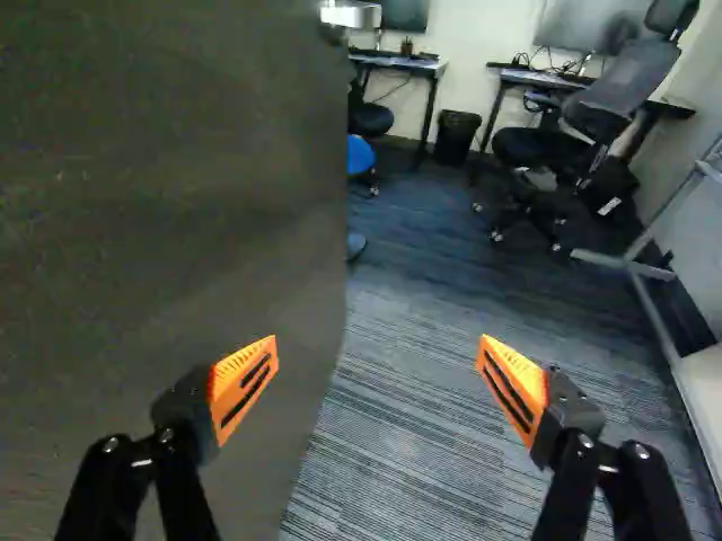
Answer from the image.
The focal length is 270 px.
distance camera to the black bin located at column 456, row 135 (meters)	2.387
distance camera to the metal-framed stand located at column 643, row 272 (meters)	1.466
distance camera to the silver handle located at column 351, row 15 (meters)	0.348
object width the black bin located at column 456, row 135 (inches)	12.8
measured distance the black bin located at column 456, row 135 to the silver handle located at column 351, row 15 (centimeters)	238.3
